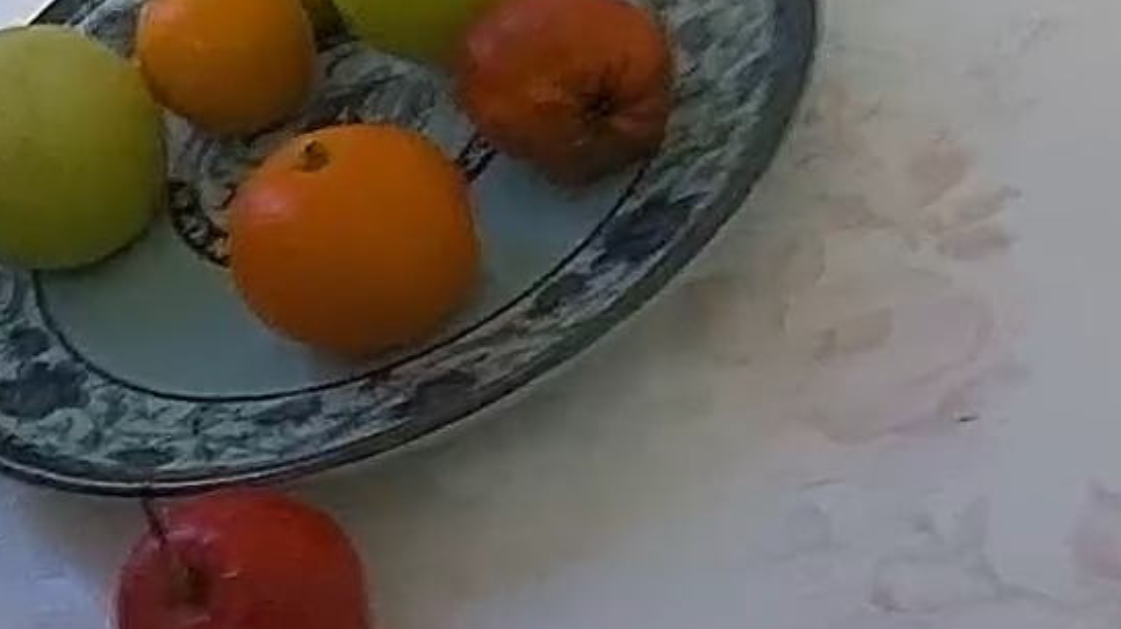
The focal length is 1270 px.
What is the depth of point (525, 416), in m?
0.18
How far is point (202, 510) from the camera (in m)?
0.15
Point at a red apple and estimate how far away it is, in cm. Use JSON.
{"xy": [241, 607], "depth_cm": 14.2}
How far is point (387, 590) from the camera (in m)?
0.17
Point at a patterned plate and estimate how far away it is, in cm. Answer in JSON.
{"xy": [128, 375], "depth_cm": 20.4}
